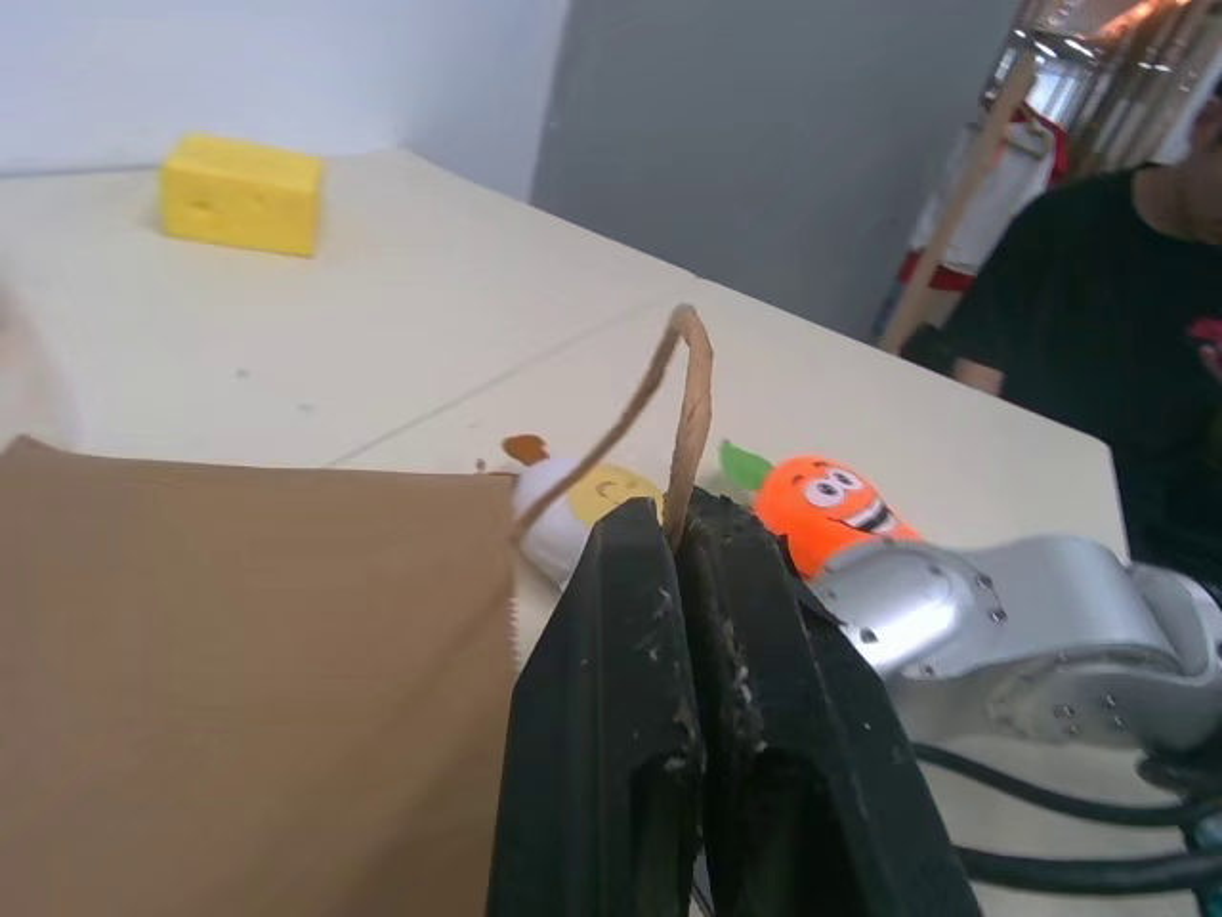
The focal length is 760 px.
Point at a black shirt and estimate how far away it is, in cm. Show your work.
Position in the image: (1083, 300)
Endpoints: (1010, 228), (1211, 415)
Apparent size = sqrt((1211 - 1010)**2 + (415 - 228)**2) = 275 px
Physical size ~ 32.6 cm
Distance from the camera = focal length * physical size / apparent size = 760 * 32.6 / 275 = 90.1 cm
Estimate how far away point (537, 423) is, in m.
0.427
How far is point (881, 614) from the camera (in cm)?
22.6
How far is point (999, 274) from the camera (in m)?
0.962
